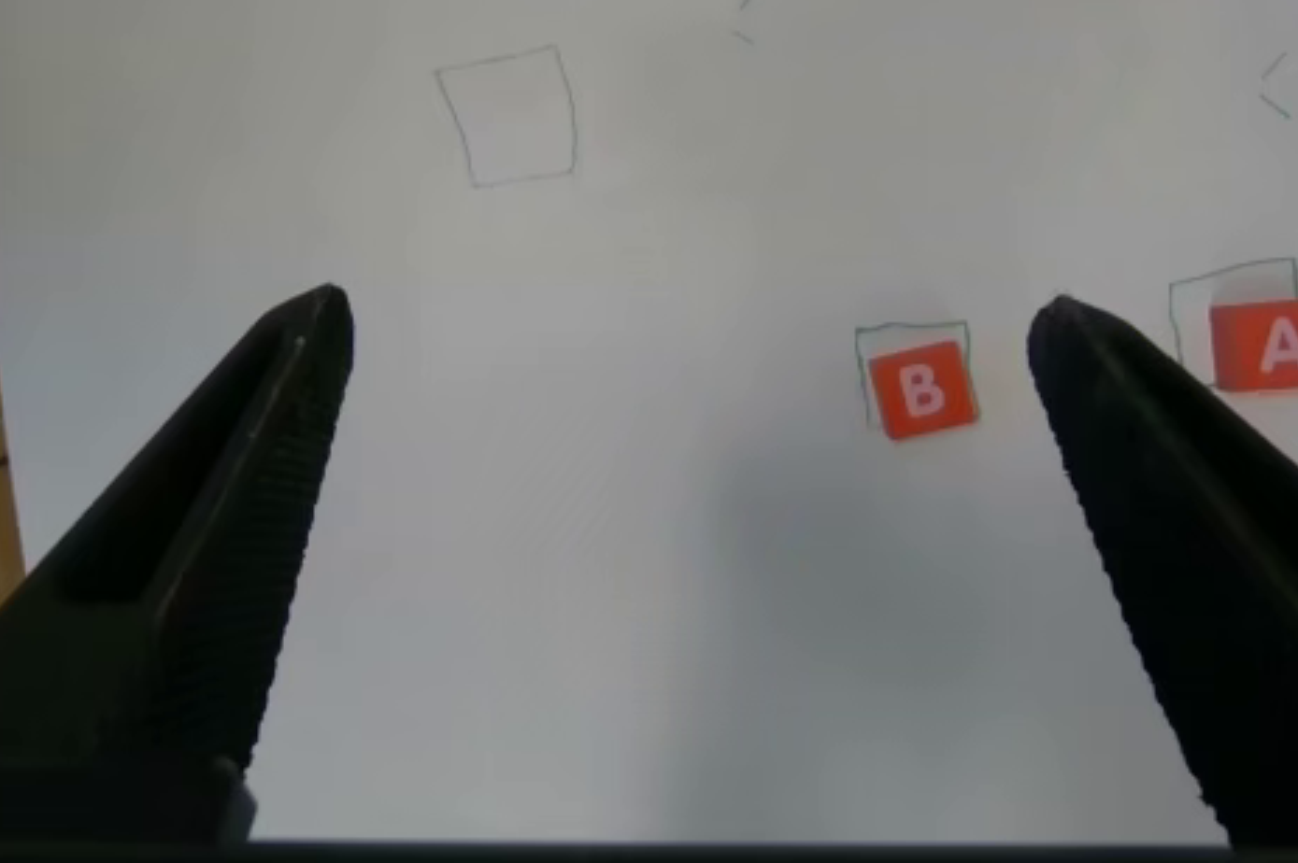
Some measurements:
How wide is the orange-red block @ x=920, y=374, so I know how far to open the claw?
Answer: 32 millimeters
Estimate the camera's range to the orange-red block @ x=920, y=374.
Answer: 316 millimeters
